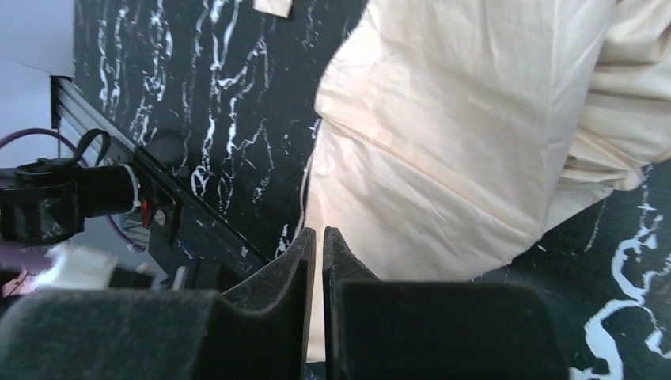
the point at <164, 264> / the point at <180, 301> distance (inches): 18.4
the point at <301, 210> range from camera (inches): 11.1
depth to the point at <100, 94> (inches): 19.4
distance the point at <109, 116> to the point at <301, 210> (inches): 14.9
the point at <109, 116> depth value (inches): 19.1
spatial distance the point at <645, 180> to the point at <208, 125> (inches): 13.2
